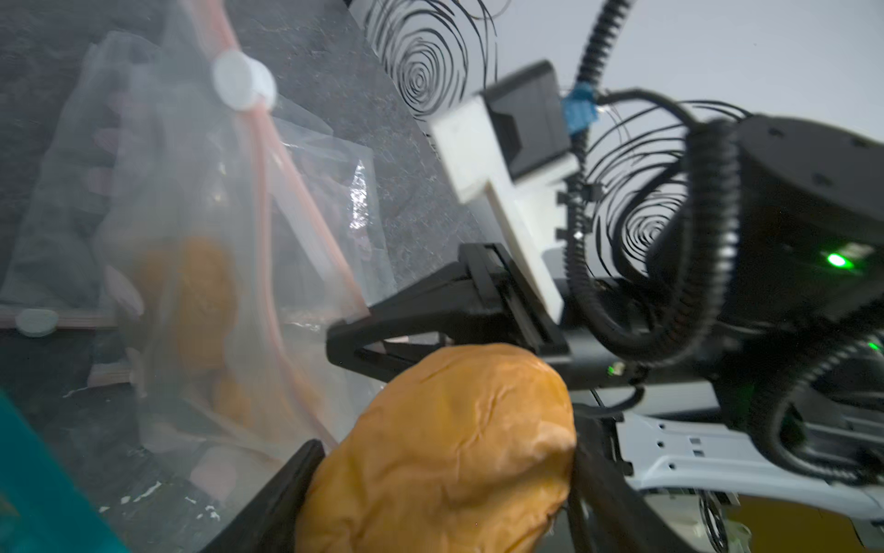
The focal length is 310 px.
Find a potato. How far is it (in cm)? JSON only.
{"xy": [440, 450], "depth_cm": 7.4}
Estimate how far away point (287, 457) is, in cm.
22.5
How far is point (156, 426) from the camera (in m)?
0.21
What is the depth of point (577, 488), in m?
0.08
